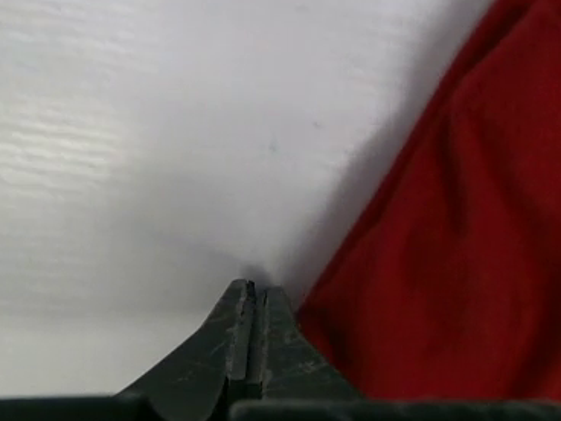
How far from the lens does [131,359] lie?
0.15m

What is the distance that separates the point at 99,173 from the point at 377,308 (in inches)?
2.95

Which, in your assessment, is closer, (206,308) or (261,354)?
(261,354)

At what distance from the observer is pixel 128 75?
124mm

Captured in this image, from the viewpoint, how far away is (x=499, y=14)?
12.5 cm

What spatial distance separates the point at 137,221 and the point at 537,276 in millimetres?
100

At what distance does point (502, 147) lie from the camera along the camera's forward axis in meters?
0.14

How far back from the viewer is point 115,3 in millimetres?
118

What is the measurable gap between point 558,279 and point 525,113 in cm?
4.6

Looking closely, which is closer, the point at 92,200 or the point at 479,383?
the point at 92,200

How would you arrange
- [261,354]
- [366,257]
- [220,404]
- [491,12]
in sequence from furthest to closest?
[366,257]
[491,12]
[261,354]
[220,404]

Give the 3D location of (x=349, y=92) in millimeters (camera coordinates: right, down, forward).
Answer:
(15, -25, 128)

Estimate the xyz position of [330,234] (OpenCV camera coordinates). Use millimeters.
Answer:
(12, 6, 143)

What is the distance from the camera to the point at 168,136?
0.13 meters

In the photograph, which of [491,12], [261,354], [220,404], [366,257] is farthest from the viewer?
[366,257]

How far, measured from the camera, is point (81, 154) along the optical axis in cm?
13.0

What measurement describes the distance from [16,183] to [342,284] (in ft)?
0.26

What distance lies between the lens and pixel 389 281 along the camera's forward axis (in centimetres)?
14.9

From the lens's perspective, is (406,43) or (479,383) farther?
(479,383)

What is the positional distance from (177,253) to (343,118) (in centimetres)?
5.0

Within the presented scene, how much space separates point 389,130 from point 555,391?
0.09 metres

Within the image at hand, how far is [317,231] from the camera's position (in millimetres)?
142

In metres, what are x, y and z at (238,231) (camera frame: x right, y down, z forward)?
(-0.010, 0.005, 0.140)
